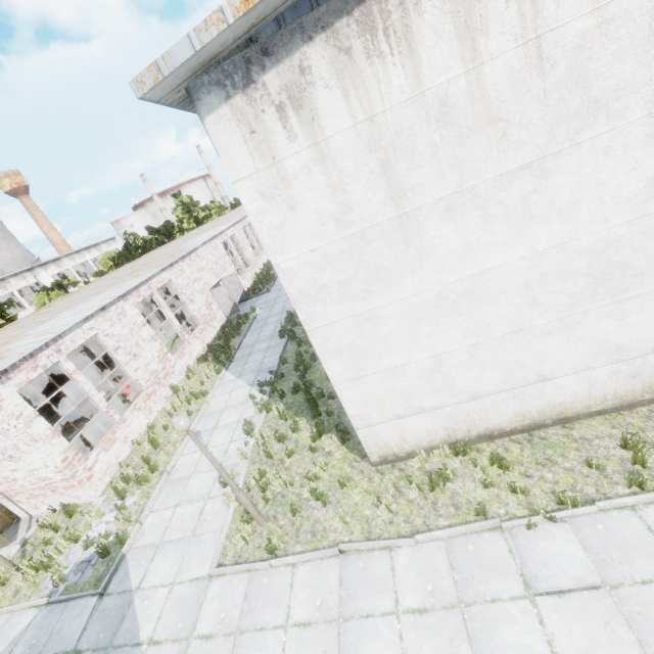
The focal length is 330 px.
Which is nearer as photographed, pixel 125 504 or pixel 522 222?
pixel 522 222

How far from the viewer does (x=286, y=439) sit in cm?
977

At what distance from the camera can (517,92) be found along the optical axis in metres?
4.27

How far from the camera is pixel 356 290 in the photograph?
5.68 metres

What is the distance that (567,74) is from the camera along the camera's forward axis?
415cm

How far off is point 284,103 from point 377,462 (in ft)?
23.7

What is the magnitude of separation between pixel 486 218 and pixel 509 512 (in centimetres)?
512

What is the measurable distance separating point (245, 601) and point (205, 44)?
8.94 m

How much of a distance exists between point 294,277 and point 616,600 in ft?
21.4

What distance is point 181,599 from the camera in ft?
22.6

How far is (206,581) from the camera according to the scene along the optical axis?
6984 millimetres

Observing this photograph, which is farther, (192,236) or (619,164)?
(192,236)

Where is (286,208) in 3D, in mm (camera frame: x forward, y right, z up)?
(5105, -630, 1843)

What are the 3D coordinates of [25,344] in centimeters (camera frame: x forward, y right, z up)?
(1136, -1049, -62)

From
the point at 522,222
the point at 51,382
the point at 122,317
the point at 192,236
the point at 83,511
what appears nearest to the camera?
the point at 522,222

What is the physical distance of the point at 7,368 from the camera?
32.3ft

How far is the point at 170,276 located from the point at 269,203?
51.5ft

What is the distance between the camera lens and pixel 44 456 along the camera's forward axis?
1006 cm

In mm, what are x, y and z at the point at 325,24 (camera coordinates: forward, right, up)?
(4047, -19, 3750)

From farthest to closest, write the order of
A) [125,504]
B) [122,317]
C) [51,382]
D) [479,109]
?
1. [51,382]
2. [122,317]
3. [125,504]
4. [479,109]

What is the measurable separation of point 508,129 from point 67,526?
15.2 meters

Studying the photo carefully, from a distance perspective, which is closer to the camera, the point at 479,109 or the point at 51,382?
the point at 479,109

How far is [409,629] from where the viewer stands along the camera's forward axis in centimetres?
503
